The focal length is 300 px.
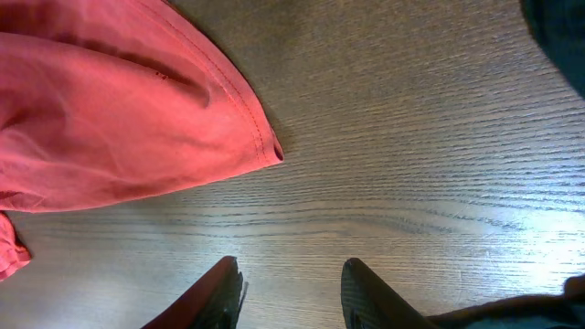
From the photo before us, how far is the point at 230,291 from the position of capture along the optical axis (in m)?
0.09

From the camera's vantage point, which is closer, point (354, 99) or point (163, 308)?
point (354, 99)

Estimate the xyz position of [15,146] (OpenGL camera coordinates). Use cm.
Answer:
(-25.8, 1.6, -27.7)

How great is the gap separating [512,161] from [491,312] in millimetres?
103

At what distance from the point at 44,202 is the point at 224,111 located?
0.26 metres

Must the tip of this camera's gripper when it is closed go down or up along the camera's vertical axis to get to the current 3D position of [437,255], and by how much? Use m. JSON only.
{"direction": "down", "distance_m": 0.023}

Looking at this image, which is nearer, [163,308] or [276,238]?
[276,238]

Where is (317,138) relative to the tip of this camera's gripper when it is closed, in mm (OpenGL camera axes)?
(17, 50, -88)

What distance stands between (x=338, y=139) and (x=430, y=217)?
72mm

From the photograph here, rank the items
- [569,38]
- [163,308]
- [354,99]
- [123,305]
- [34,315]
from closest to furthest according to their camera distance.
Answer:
[569,38] → [354,99] → [163,308] → [123,305] → [34,315]

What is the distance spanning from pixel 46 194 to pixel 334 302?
30.7 cm

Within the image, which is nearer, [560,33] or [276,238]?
[560,33]

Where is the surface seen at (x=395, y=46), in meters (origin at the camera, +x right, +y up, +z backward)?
(0.053, 0.059, -0.148)

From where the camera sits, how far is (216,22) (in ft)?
0.58

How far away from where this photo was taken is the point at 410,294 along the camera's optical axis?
202 millimetres

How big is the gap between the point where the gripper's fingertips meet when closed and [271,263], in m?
0.15

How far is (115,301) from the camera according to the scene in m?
0.36

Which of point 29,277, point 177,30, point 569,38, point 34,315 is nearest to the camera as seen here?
point 569,38

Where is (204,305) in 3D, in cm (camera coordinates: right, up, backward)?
(-1.8, -3.0, -6.2)

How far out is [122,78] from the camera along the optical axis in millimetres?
208

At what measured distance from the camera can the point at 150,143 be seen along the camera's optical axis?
22.9 cm

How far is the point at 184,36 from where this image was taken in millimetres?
186

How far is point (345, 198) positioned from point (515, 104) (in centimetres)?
10.2

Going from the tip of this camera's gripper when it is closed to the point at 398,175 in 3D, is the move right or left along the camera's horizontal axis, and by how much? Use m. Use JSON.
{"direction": "right", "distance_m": 0.063}

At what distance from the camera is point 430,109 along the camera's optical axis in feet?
0.50

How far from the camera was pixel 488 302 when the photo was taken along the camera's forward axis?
18.4cm

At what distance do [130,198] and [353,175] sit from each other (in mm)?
202
